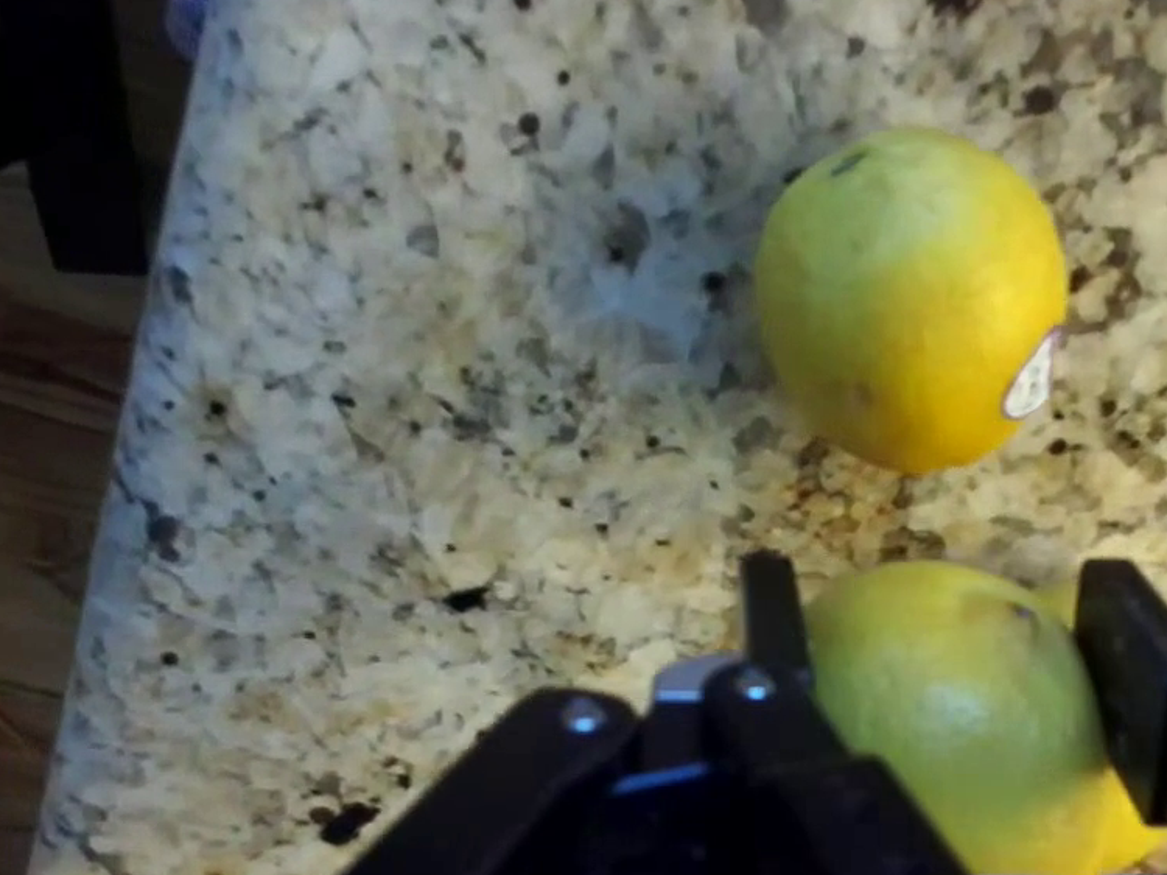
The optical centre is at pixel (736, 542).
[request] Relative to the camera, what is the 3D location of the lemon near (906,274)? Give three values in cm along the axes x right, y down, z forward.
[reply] (2.9, -4.5, 19.2)
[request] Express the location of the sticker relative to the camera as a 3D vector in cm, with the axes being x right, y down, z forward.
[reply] (5.5, -3.0, 20.9)
